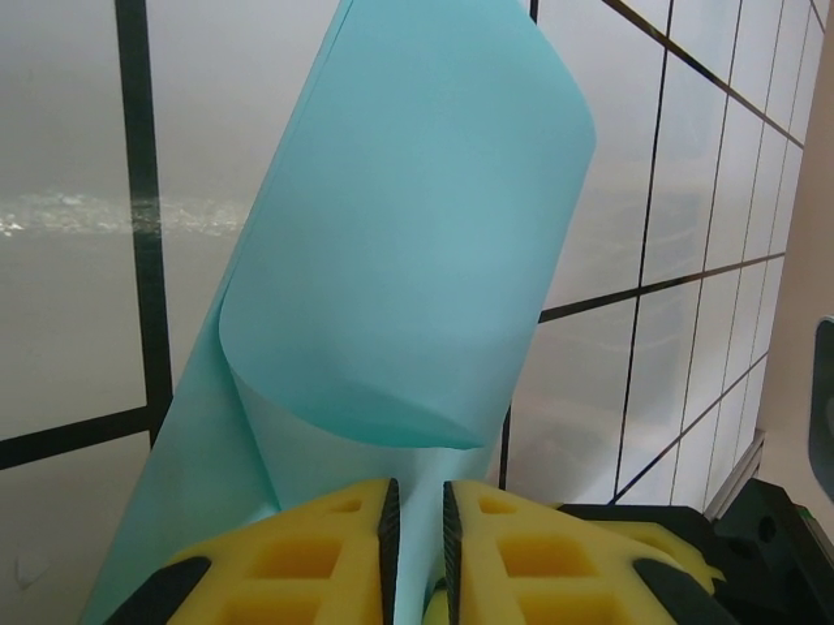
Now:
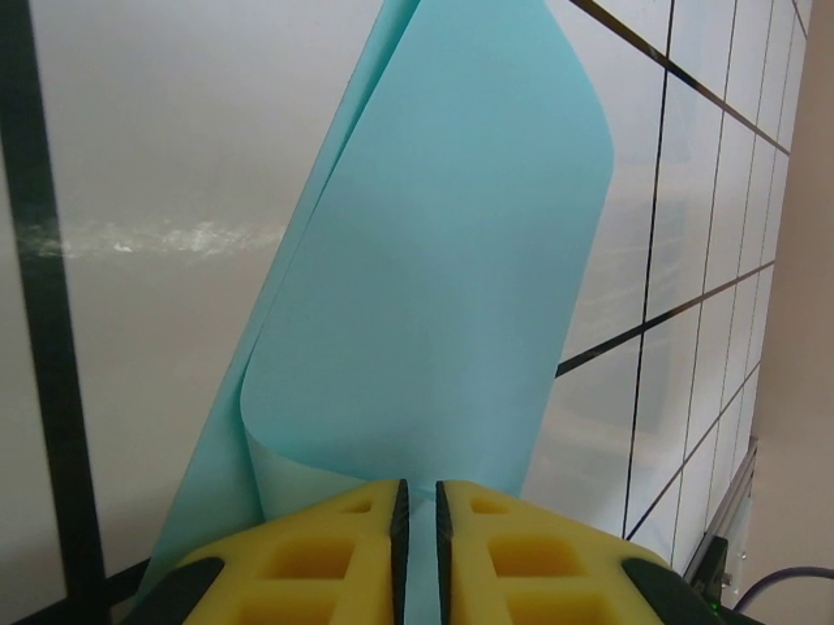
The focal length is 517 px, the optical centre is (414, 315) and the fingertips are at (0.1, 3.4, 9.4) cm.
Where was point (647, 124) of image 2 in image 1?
[644, 99]
